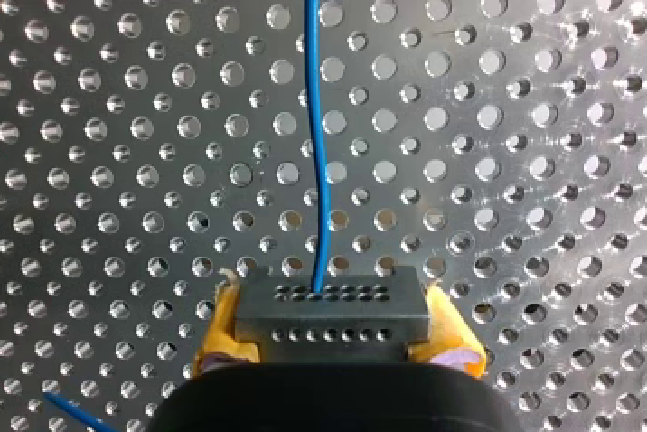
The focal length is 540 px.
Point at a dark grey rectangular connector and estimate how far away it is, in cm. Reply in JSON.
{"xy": [355, 322], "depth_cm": 12.0}
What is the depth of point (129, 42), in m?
0.219
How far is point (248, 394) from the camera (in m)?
0.082
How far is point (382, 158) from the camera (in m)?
0.218
